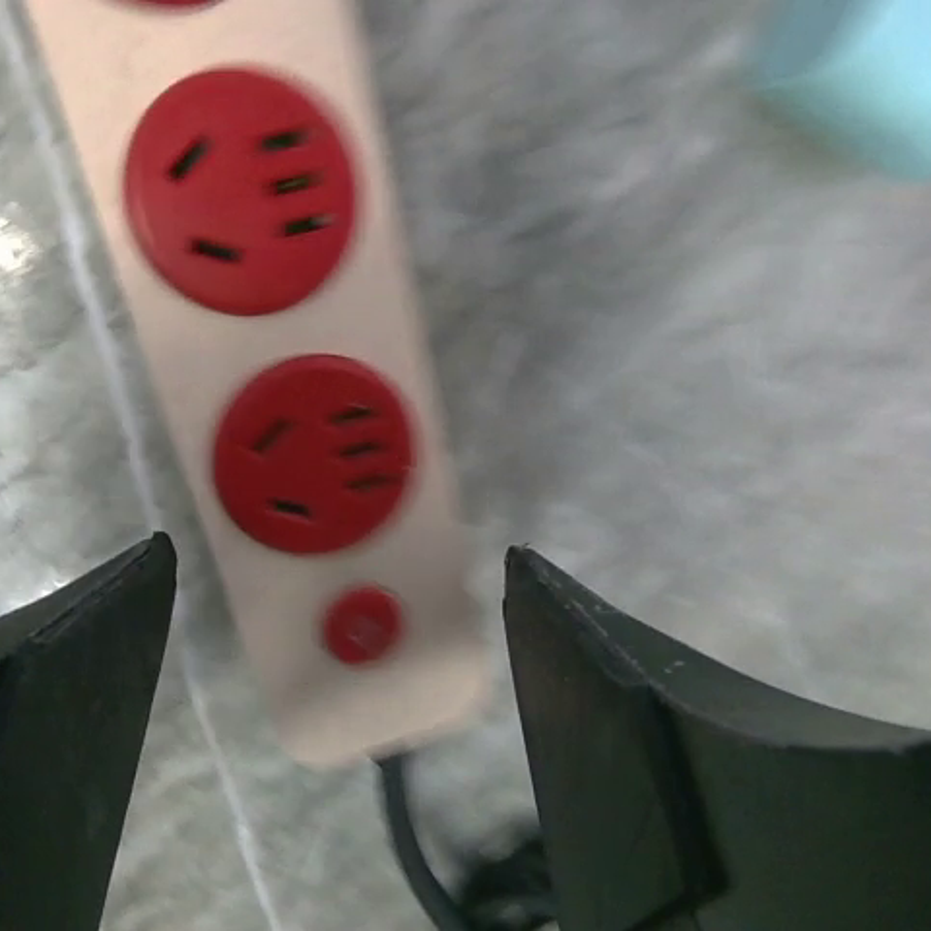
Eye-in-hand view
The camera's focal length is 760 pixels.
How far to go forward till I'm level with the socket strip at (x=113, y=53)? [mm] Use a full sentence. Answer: Measured along the approach axis, the fingertips are short of the socket strip at (x=113, y=53) by 33 millimeters.
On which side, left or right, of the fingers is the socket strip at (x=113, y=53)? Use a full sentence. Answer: Aligning the TCP with the socket strip at (x=113, y=53) requires a shift to the left.
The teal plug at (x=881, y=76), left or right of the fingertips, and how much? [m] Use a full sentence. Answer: Lining my fingers up with the teal plug at (x=881, y=76) takes a sideways move of 0.10 meters right.
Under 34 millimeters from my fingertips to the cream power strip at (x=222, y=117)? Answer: No
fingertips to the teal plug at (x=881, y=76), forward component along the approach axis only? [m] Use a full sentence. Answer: Ignoring sideways offset, the teal plug at (x=881, y=76) is ahead of the fingertips along the gripper's axis by 0.06 meters.
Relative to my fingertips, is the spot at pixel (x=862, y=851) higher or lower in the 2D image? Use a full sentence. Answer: The spot at pixel (x=862, y=851) is lower in the 2D image.
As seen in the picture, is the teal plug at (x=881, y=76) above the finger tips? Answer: Yes.
